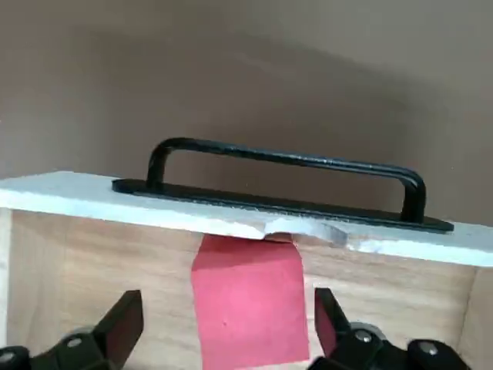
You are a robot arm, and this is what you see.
Q1. Give me the side offset to the red bag near x=248, y=300, measured from the fingertips. [cm]
A1. Looks like 1 cm to the right.

